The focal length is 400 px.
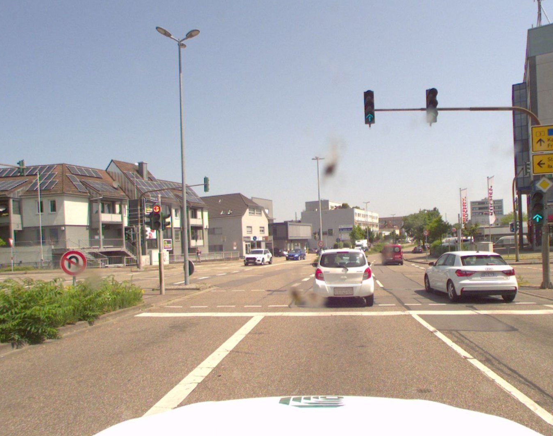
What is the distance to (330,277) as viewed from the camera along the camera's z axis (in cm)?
999

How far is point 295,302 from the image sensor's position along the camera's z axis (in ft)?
37.1

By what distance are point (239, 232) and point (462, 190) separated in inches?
1665

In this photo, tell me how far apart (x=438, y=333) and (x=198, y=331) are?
14.6ft

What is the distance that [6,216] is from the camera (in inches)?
1686

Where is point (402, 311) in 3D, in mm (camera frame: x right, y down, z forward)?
(3044, 2210, 9188)

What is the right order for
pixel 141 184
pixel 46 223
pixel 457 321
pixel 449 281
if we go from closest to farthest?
pixel 457 321
pixel 449 281
pixel 46 223
pixel 141 184

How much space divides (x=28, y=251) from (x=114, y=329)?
40.4 metres

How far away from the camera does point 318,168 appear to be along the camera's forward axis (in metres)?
39.2

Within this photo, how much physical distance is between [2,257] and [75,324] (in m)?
40.9

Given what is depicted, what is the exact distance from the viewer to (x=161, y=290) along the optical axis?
51.5 ft

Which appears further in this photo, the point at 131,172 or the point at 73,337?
the point at 131,172

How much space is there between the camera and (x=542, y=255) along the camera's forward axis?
32.1 m

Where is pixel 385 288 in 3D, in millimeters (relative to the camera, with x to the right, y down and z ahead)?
(4234, 2674, 14853)

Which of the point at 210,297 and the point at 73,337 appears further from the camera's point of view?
the point at 210,297

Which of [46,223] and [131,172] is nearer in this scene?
[46,223]

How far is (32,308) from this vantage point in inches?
284

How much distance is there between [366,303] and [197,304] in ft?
15.9

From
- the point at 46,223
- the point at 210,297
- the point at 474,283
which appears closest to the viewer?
the point at 474,283

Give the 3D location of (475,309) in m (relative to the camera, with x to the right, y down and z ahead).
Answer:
(4.75, 2.16, 8.99)

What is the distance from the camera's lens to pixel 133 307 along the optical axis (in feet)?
34.5

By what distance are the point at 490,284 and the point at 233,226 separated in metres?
65.6

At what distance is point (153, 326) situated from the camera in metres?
8.44
